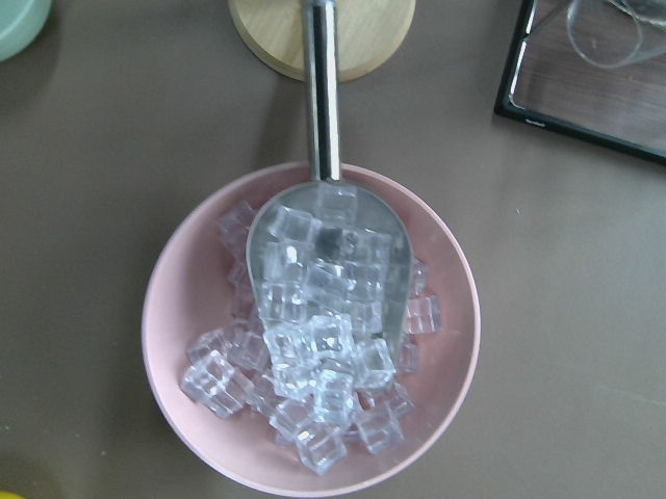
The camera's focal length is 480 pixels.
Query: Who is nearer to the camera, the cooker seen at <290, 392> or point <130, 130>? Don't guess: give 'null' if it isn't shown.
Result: null
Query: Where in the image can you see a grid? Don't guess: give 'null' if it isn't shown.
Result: null
